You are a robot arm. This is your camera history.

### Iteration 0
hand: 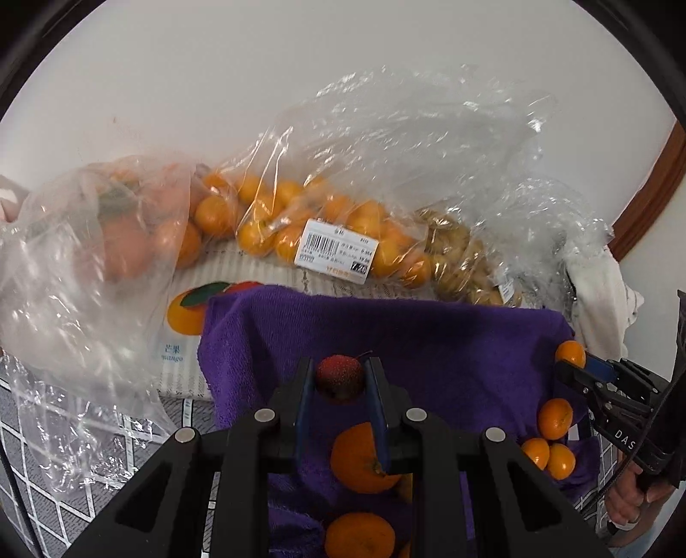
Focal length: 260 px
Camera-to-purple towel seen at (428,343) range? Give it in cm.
18.6 cm from the camera.
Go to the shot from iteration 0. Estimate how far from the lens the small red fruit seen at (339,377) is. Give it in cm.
10.5 cm from the camera.

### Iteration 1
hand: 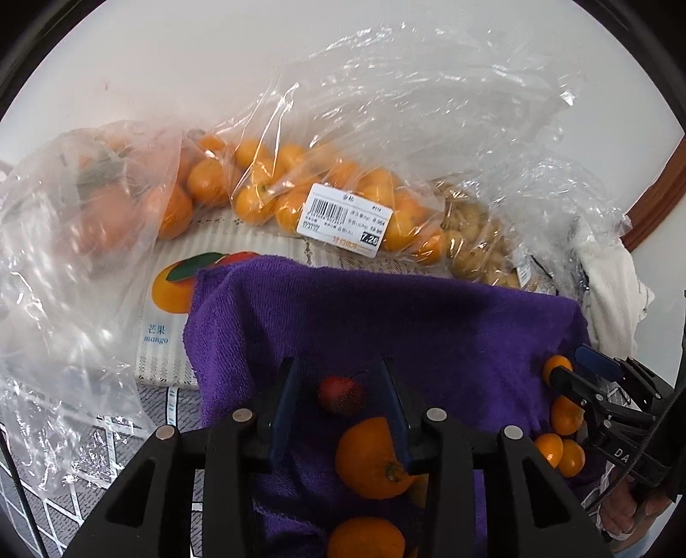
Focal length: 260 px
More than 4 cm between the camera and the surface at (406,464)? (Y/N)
Y
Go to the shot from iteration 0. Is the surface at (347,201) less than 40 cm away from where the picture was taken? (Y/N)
Y

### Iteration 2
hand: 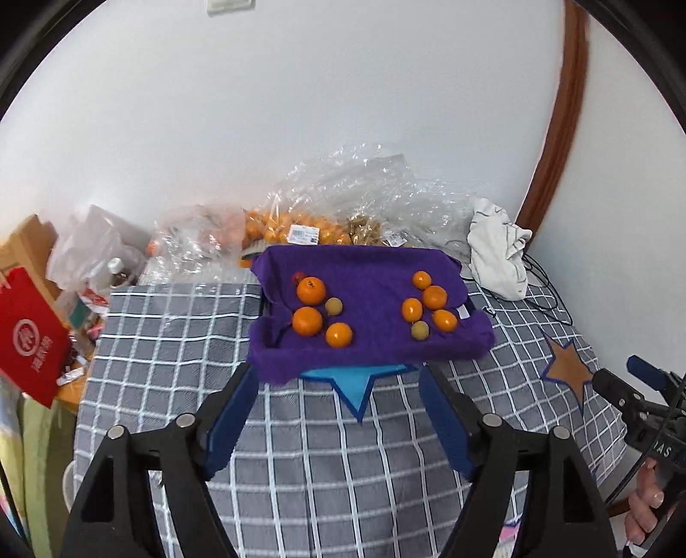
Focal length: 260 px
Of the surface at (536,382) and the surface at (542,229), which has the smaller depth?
The surface at (536,382), it seems.
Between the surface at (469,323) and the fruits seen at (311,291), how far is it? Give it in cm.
About 24.9 cm apart.

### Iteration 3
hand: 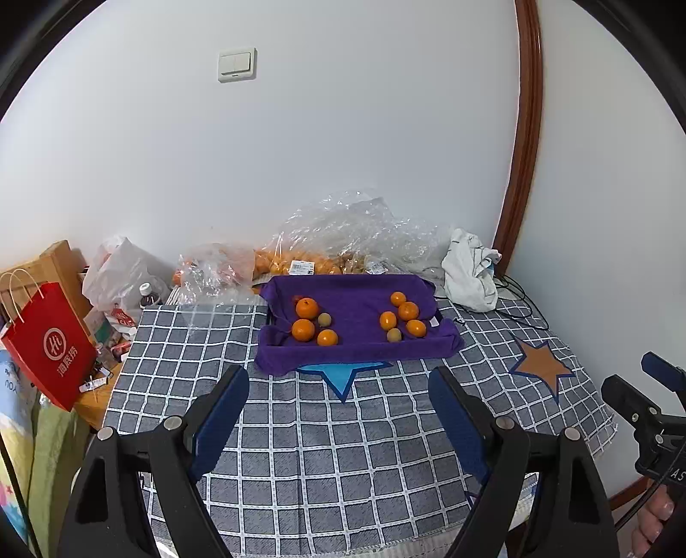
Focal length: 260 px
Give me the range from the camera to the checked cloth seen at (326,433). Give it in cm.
Somewhere near 31.8 cm.
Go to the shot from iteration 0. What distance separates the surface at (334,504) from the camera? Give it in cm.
11.9 cm, roughly.

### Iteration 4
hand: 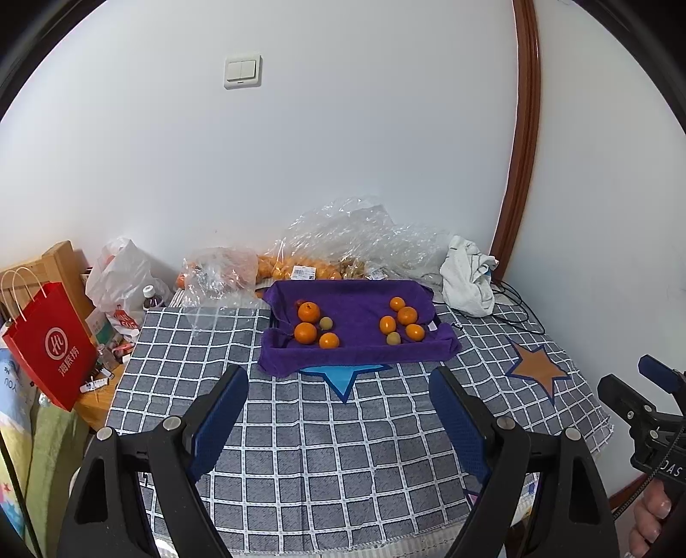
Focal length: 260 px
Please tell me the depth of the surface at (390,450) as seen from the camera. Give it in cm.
About 30.8 cm.
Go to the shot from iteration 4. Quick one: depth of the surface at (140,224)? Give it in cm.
Looks like 57.4 cm.
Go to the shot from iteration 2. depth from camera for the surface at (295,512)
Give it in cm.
Close to 19.9 cm.
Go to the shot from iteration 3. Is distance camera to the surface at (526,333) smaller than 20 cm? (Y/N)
N
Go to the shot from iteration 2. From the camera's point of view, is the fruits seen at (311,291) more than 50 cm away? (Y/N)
N
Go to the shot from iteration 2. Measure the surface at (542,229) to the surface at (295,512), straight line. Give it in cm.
They're about 85.7 cm apart.
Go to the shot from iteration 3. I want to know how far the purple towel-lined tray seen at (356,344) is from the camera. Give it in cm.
Roughly 41.5 cm from the viewpoint.
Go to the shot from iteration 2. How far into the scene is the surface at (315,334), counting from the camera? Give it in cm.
The depth is 35.6 cm.
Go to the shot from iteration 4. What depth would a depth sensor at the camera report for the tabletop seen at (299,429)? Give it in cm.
Maybe 32.8 cm.
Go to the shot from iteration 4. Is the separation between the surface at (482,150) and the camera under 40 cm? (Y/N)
N
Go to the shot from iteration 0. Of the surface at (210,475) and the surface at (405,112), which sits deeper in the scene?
Probably the surface at (405,112).
